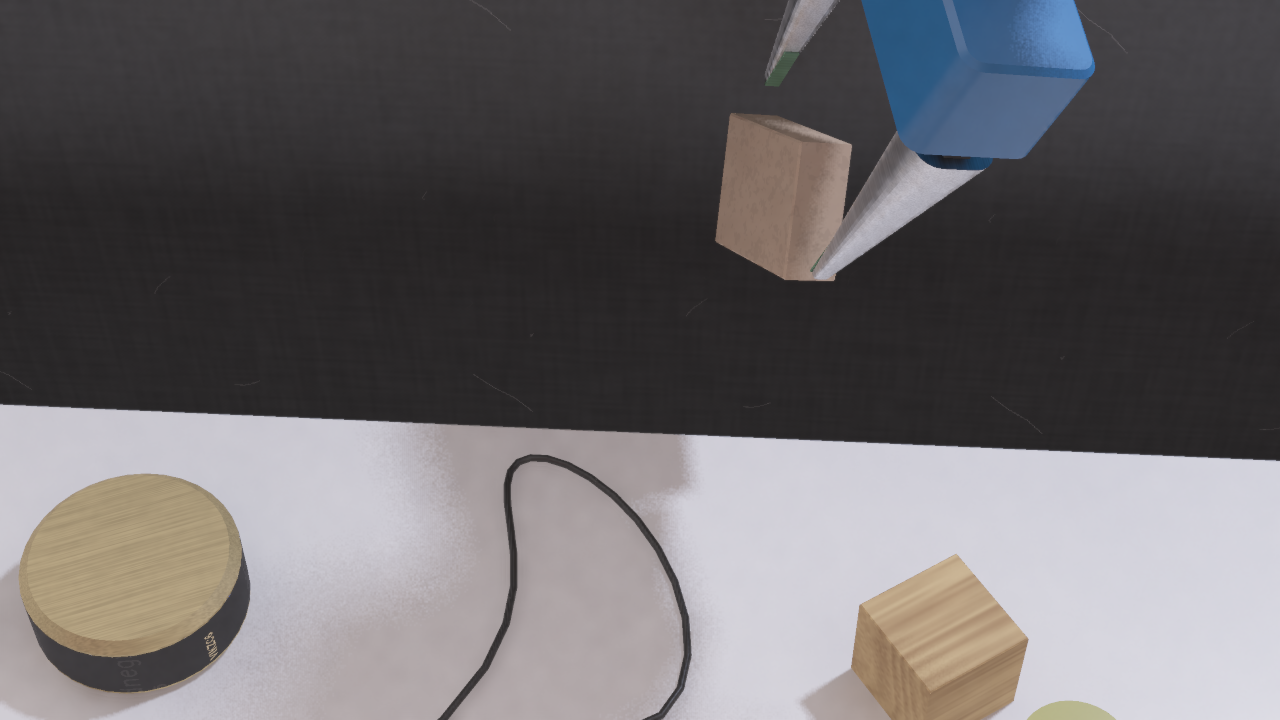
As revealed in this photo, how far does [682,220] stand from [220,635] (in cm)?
28.7

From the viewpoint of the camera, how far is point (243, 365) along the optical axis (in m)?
1.108

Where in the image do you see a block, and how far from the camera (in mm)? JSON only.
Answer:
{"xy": [938, 647], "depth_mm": 825}

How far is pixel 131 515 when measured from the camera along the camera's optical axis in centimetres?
87.5

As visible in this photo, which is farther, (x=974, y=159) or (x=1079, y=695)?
(x=1079, y=695)

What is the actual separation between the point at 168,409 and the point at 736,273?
0.308 meters

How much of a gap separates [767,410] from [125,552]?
1.192ft

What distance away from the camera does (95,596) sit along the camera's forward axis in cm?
85.1

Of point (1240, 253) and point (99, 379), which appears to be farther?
point (99, 379)

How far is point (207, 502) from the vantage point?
879 mm

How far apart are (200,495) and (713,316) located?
283 mm

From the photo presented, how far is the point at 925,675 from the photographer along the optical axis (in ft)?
2.682

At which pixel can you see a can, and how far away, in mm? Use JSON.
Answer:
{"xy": [135, 583], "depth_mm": 855}

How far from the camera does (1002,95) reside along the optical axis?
719 mm

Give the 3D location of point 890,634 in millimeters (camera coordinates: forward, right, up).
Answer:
(829, 92, -101)

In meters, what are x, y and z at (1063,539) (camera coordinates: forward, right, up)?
(0.911, 0.172, -0.073)

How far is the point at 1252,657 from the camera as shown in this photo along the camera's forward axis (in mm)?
875

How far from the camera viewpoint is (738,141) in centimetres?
89.7

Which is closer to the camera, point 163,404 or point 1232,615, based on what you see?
point 1232,615
